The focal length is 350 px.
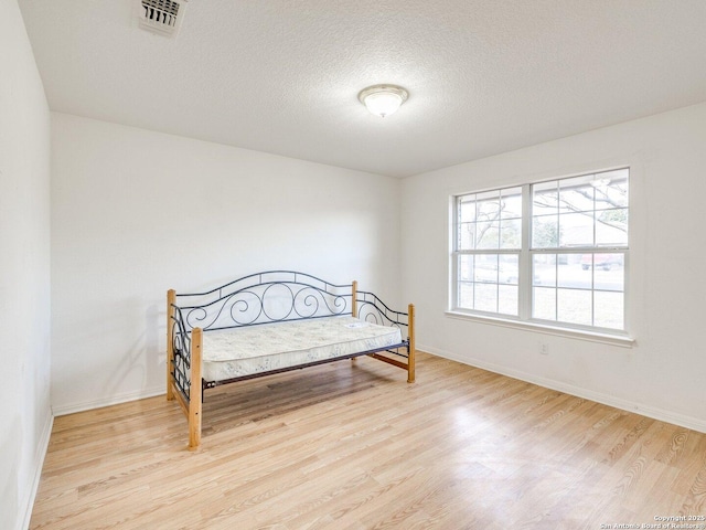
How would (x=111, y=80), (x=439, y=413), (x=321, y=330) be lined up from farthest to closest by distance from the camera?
(x=321, y=330)
(x=439, y=413)
(x=111, y=80)

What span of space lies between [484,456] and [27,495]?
8.06 ft

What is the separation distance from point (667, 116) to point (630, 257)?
110cm

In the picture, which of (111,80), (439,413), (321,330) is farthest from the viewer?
(321,330)

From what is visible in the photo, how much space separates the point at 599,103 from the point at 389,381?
2.91 metres

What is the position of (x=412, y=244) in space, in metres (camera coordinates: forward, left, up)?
(4.78, -0.82, 0.28)

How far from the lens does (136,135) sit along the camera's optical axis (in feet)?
9.85

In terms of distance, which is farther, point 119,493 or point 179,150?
point 179,150

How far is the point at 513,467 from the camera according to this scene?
2.06m

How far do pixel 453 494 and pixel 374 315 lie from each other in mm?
2877

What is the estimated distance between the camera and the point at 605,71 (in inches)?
81.6

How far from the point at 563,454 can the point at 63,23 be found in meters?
3.67

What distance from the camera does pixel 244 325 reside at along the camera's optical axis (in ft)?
11.7

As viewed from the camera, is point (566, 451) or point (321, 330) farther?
point (321, 330)

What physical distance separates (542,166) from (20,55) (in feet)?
12.6

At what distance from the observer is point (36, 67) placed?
2.06m

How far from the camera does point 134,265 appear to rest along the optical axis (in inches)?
118

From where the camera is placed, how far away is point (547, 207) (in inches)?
136

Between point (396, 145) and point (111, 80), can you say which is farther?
point (396, 145)

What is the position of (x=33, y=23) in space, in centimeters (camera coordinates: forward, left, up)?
(168, 155, 117)

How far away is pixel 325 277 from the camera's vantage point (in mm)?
4191

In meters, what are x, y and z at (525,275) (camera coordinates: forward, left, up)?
(3.61, -1.80, -0.11)

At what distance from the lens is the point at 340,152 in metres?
3.75
